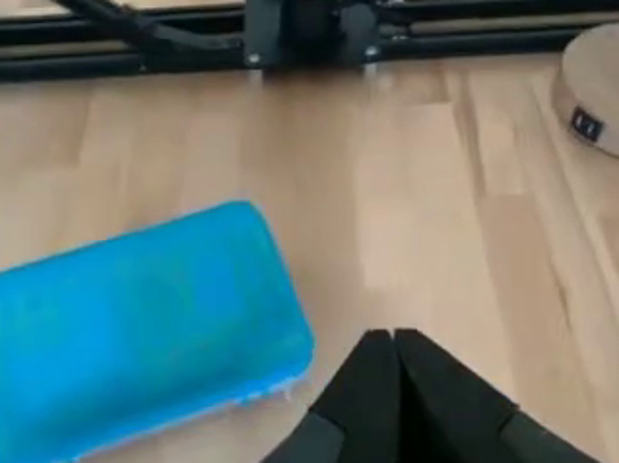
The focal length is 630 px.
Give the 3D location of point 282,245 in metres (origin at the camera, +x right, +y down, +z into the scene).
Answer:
(-0.021, 0.011, 0.488)

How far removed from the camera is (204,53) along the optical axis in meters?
0.60

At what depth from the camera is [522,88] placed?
0.58m

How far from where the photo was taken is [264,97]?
582 mm

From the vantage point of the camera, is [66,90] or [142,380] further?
[66,90]

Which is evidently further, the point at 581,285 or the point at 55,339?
the point at 581,285

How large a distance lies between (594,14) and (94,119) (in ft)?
1.61

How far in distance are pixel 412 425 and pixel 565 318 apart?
40.0cm

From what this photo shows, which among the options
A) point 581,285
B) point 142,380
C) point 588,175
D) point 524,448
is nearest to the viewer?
point 524,448

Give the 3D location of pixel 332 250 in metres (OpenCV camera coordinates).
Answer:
(0.018, 0.015, 0.482)

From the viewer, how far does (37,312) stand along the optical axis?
1.370 ft

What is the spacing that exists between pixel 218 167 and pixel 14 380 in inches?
9.13

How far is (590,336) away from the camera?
43.4cm

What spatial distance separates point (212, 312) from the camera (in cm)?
41.3

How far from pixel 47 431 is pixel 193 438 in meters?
0.09

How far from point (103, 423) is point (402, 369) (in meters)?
0.33

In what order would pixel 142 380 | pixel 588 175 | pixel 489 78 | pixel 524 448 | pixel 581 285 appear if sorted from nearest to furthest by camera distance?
pixel 524 448 → pixel 142 380 → pixel 581 285 → pixel 588 175 → pixel 489 78

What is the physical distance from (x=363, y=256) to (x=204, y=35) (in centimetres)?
30.6

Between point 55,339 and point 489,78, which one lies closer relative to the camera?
point 55,339

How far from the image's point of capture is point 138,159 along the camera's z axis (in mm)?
543

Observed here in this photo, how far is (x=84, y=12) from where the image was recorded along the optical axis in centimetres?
56.5

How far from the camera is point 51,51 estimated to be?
614 millimetres

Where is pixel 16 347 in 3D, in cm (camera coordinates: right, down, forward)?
(-18.7, 7.5, 40.3)
